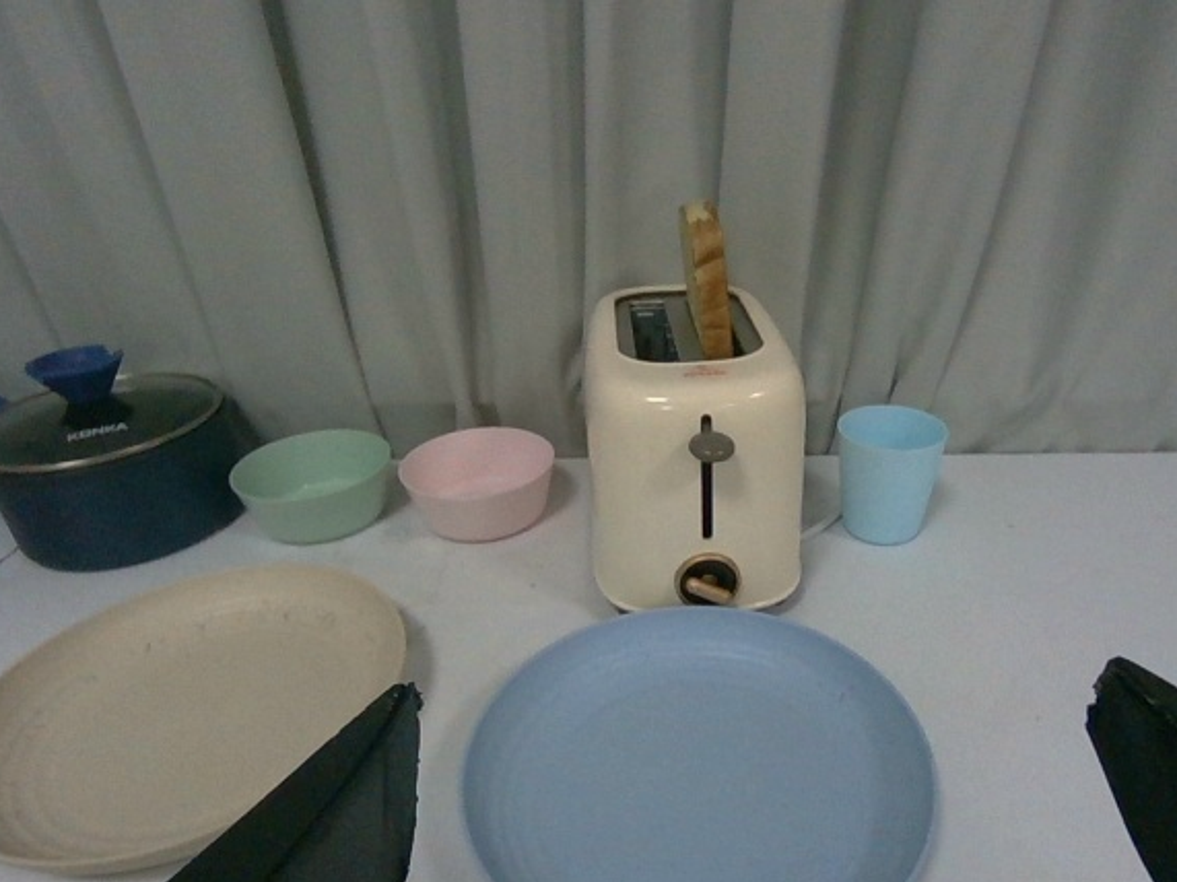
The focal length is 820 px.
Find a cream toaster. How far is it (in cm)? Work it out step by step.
Location: (697, 442)
Endpoints: (589, 448), (803, 444)
Size in pixels = √((803 - 589)² + (448 - 444)²) = 214 px
Physical size ≈ 12.6 cm
Depth = focal length × physical size / size in pixels = 820 × 12.6 / 214 = 48.3 cm
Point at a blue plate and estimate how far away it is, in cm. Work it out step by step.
Location: (697, 784)
Endpoints: (462, 796), (932, 796)
Size in pixels = 932 - 462 = 470 px
Physical size ≈ 21.8 cm
Depth = focal length × physical size / size in pixels = 820 × 21.8 / 470 = 38.0 cm
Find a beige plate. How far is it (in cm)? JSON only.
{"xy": [147, 726], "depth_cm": 45.2}
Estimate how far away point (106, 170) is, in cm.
58.7
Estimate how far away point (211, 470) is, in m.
0.627
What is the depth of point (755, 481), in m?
0.474
